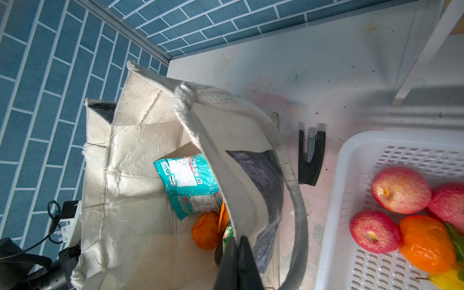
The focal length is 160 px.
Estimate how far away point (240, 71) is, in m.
0.473
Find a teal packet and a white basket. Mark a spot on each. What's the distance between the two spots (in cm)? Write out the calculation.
Teal packet: pixel (186, 173), depth ≈ 29.5 cm
White basket: pixel (427, 151), depth ≈ 19.4 cm
Offset across the image ≈ 32.1 cm
Depth offset = 29.5 - 19.4 = 10.1 cm
Total distance = sqrt(offset across the image^2 + depth offset^2) = sqrt(32.1^2 + 10.1^2) = 33.7 cm
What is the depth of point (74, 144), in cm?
50.9
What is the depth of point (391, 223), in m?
0.227
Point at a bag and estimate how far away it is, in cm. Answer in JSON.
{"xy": [147, 133], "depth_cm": 27.1}
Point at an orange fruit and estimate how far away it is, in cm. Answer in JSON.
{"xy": [427, 249], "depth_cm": 19.4}
